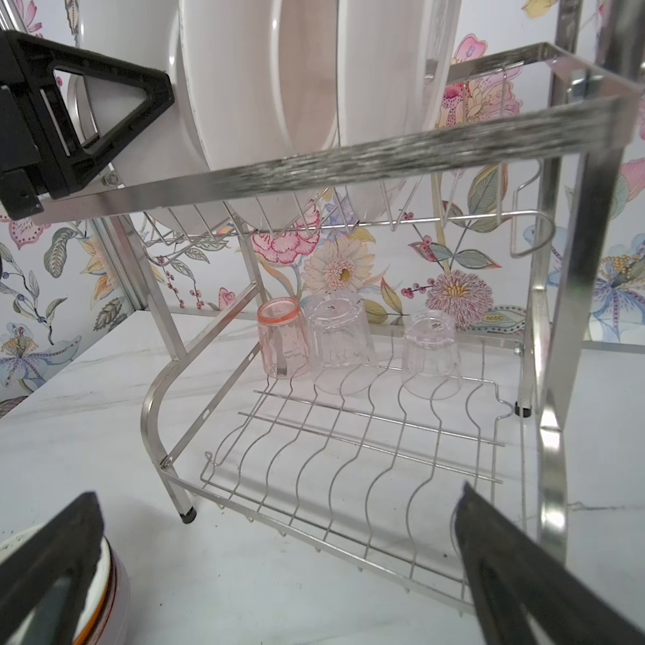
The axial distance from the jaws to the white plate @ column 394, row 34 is 10.1 cm.
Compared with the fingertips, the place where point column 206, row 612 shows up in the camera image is lower.
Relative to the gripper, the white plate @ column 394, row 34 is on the right.
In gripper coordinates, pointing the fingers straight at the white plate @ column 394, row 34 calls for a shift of 4.7 cm to the right and 11.1 cm up.
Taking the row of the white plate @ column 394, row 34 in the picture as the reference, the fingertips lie below it.
